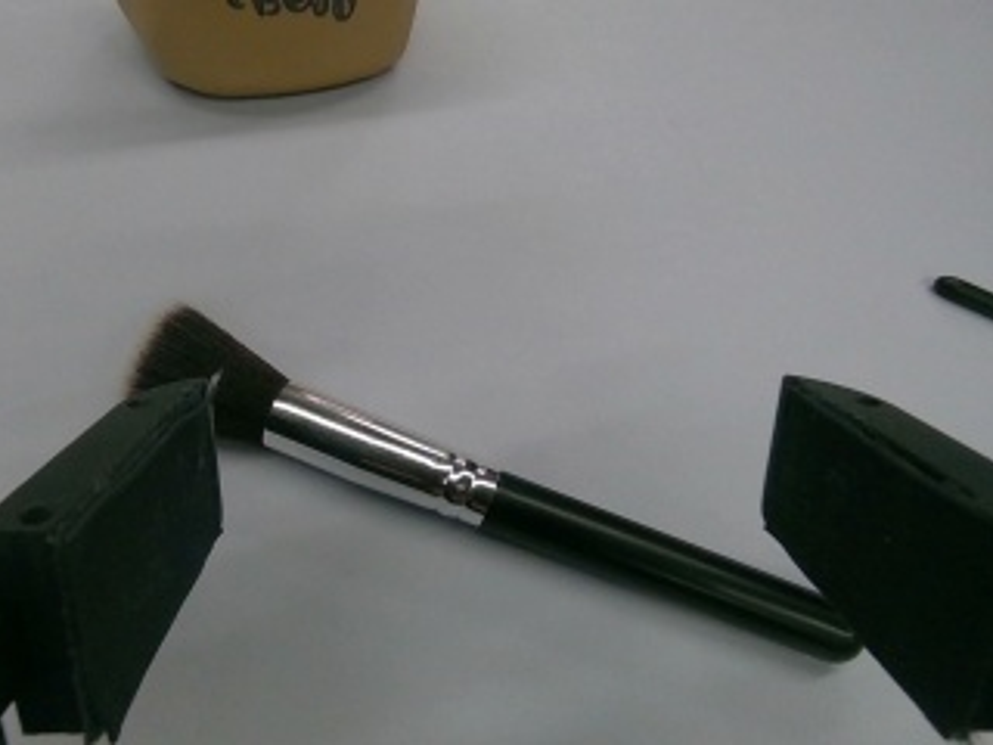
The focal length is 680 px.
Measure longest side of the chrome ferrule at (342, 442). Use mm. about 45 millimeters
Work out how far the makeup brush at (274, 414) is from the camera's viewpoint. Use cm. about 13.3 centimeters
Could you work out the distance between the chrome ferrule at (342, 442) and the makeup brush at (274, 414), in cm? about 1.5 centimeters
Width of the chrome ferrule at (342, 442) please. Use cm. about 1.3 centimeters
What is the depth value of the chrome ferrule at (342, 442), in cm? about 13.3 centimeters
